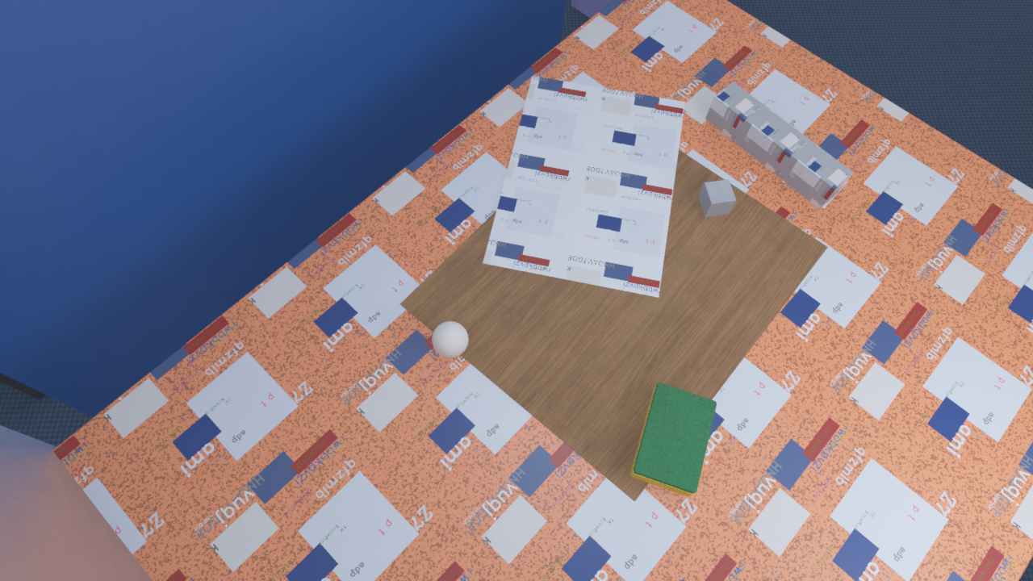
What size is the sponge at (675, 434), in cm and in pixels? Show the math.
Actual span ≈ 10.2 cm
Edges: (662, 486), (687, 392)
Span in the image = sqrt((687 - 662)^2 + (486 - 392)^2) = 97 px
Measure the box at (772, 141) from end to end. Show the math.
Actual span ≈ 19.1 cm
Edges: (714, 96), (837, 191)
Span in the image = sqrt((837 - 714)^2 + (191 - 96)^2) = 155 px
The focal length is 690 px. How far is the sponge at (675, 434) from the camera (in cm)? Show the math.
Depth = focal length * actual span / span in the image = 690 * 10.2 / 97 = 72.6 cm
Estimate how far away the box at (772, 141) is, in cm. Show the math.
Depth = focal length * actual span / span in the image = 690 * 19.1 / 155 = 85.0 cm
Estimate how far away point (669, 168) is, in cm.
87.6
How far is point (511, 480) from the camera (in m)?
0.707
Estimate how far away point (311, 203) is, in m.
1.097
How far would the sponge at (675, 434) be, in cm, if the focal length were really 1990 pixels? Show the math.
Depth = focal length * actual span / span in the image = 1990 * 10.2 / 97 = 209.3 cm
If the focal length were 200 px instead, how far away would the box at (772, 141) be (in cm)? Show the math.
Depth = focal length * actual span / span in the image = 200 * 19.1 / 155 = 24.6 cm
